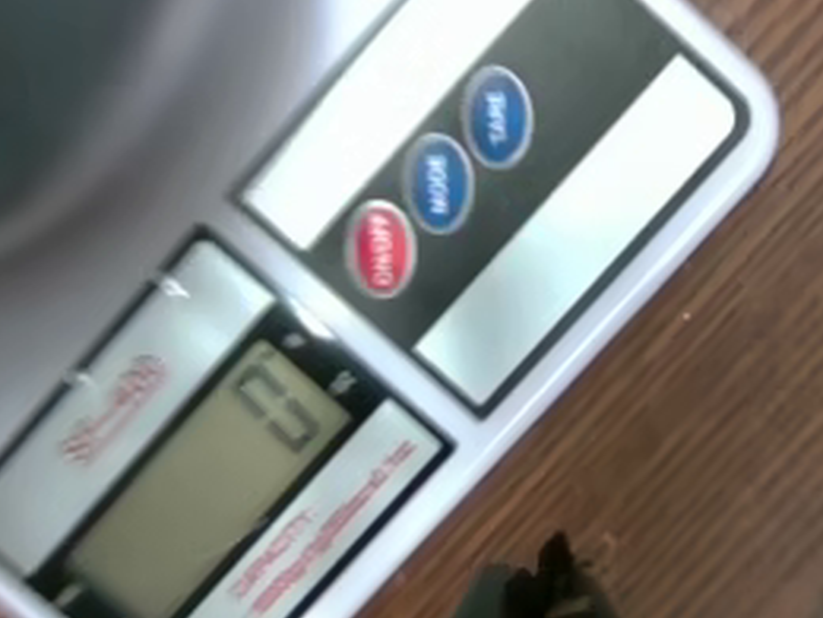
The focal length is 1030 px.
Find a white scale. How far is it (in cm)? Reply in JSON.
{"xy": [175, 419], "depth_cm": 17.0}
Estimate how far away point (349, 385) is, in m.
0.170
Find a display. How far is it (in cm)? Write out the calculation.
Location: (238, 451)
Edges: (106, 596), (308, 377)
Apparent size = √((308 - 106)² + (596 - 377)²) = 298 px
Physical size ≈ 5.2 cm
Depth = focal length · physical size / apparent size = 1030 · 5.2 / 298 = 18.0 cm
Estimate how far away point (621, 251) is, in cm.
16.8
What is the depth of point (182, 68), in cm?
16.2
